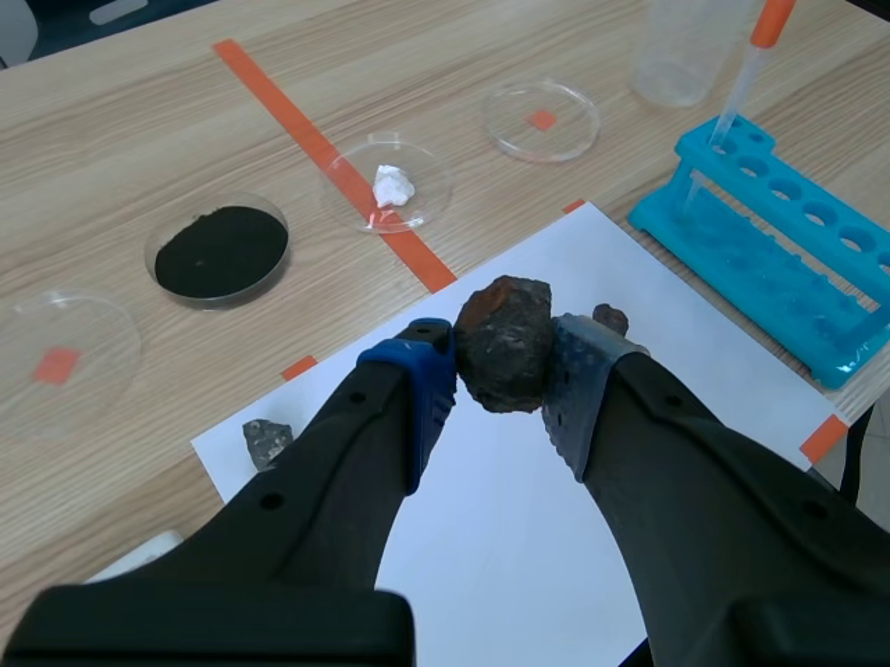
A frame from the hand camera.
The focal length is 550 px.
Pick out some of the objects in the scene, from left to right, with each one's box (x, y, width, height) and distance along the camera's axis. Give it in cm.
clear petri dish: [0, 290, 140, 148], 30.8 cm
clear petri dish: [145, 193, 146, 117], 34.6 cm
black powder: [154, 206, 134, 93], 34.6 cm
white paper sheet: [193, 204, 641, 463], 26.1 cm
clear petri dish: [320, 132, 132, 101], 38.7 cm
white powder: [373, 165, 43, 43], 36.5 cm
clear petri dish: [484, 79, 117, 84], 42.5 cm
blue test tube rack: [629, 117, 261, 272], 31.3 cm
clear plastic cup: [631, 0, 123, 107], 40.3 cm
plastic pipette with orange cap: [684, 0, 113, 211], 28.8 cm

